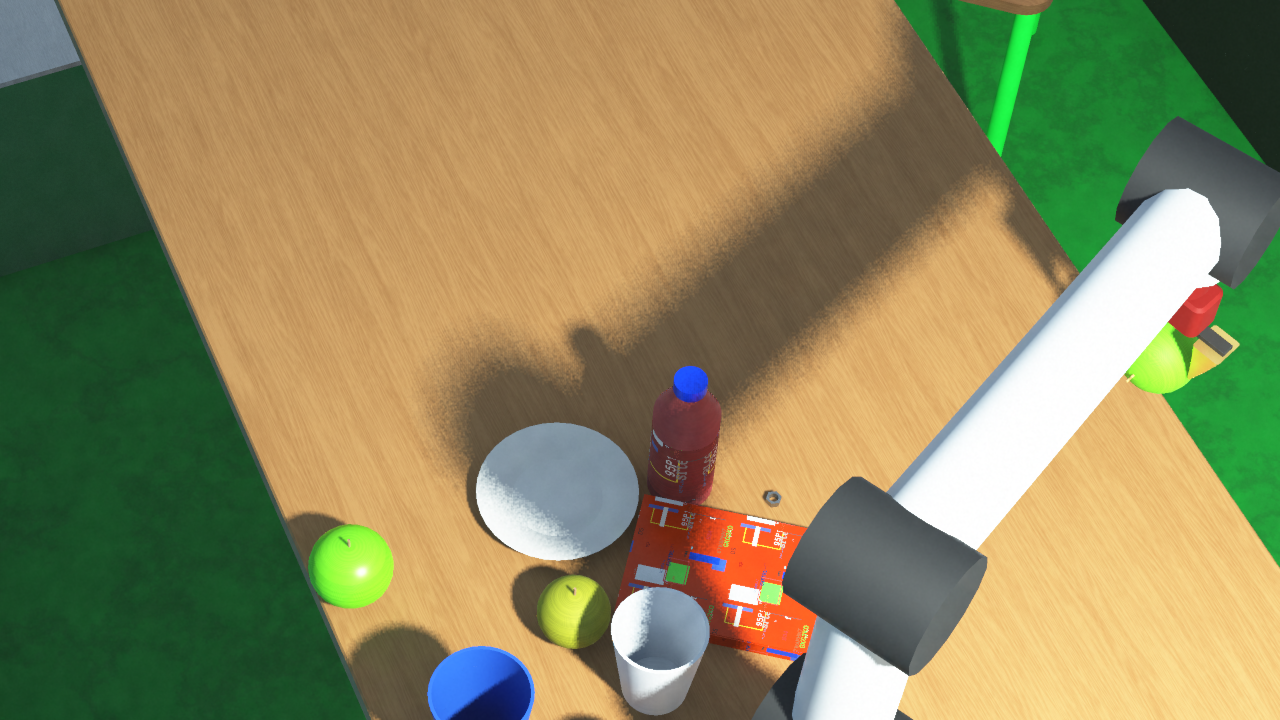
Of the book located at x=722, y=573 and pixel x=975, y=576, which has the smaller depth?
pixel x=975, y=576

So is the plate located at x=557, y=491 further from the camera than 5.1 m, would you say? Write 1 for yes and 0 for no.
0

How far is the cup located at x=658, y=644 from me, looking through this camera? (Unit: m)
2.26

I want to know how far pixel x=1041, y=308 is from the camera. (Unit: m)
2.52

